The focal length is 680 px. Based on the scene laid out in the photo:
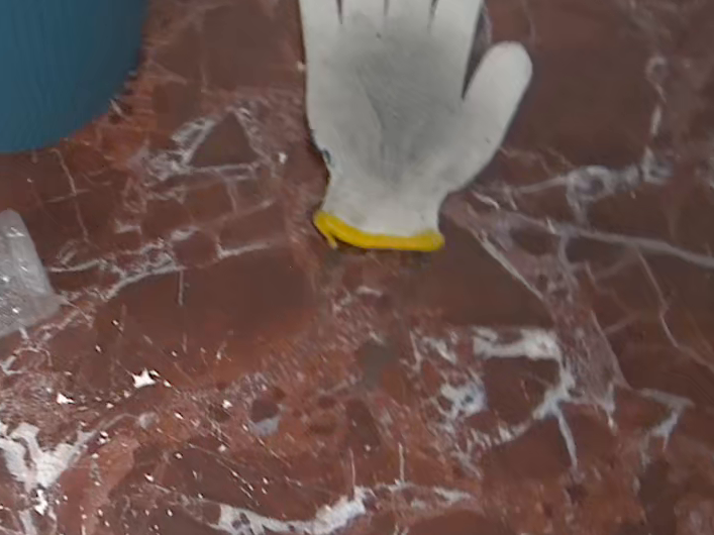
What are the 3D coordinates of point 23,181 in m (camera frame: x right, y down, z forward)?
(-0.212, -0.055, 0.407)

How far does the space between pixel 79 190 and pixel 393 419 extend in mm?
235

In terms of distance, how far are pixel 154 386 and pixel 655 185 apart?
340 mm

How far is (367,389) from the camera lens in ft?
1.400

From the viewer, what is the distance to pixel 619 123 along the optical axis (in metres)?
0.536

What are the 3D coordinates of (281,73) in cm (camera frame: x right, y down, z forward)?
(-5.6, -12.2, 48.3)

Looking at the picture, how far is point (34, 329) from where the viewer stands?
1.239 ft

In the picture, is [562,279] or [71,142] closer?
[71,142]

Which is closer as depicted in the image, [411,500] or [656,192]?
[411,500]

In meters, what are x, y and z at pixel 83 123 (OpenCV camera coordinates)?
(-0.178, -0.091, 0.428)

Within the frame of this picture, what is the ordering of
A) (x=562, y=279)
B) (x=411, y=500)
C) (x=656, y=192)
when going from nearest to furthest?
(x=411, y=500) < (x=562, y=279) < (x=656, y=192)

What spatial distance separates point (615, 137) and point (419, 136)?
0.129 metres

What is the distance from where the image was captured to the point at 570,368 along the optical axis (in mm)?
467

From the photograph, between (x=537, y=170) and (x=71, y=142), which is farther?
(x=537, y=170)

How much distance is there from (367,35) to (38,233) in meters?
0.253

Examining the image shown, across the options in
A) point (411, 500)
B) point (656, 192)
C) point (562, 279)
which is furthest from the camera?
point (656, 192)

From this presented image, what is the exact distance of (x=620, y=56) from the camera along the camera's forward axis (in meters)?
0.554

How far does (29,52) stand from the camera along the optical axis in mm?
332

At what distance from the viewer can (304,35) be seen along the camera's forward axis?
0.493m

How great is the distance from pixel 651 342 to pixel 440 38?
0.221 meters

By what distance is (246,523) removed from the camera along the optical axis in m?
0.380

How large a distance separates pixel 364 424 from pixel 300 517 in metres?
0.064

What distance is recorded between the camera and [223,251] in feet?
1.409
